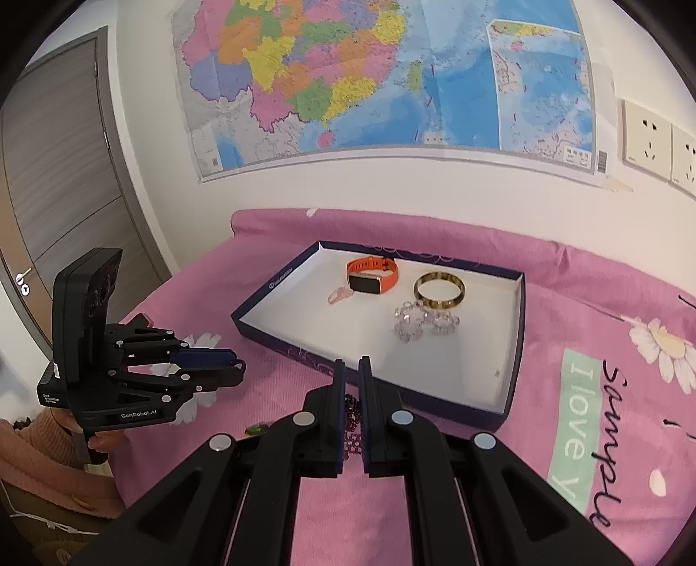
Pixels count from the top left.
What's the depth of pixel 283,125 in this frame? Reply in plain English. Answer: It's about 16.3 in away.
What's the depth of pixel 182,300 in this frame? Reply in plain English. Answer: It's about 16.0 in away.
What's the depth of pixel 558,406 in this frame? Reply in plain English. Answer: It's about 6.5 in away.
